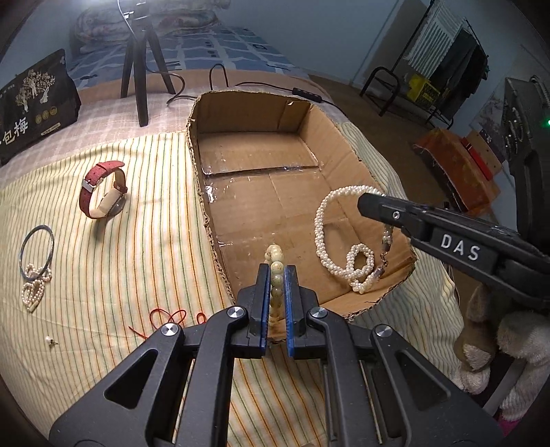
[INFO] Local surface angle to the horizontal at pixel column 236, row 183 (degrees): 3
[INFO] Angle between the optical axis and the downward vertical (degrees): 34
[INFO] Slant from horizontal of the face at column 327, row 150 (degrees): 83
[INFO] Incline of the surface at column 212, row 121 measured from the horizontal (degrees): 82
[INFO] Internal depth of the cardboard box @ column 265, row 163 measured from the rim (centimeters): 5.5
